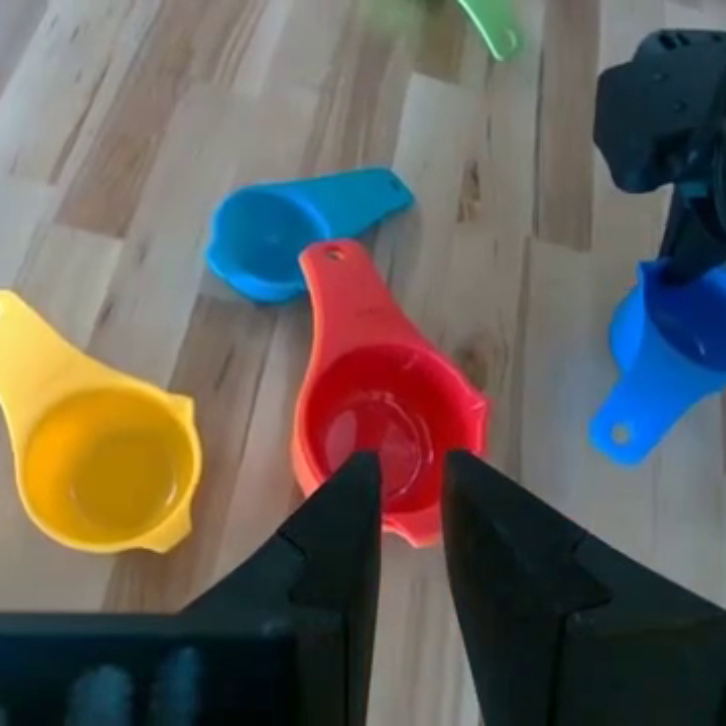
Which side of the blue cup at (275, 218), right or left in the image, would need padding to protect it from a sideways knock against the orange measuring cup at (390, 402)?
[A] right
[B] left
A

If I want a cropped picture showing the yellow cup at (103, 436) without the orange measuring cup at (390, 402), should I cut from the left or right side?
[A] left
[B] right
B

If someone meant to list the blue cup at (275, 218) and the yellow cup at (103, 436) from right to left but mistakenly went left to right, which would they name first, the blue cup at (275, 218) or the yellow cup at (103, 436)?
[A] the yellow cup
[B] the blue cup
A

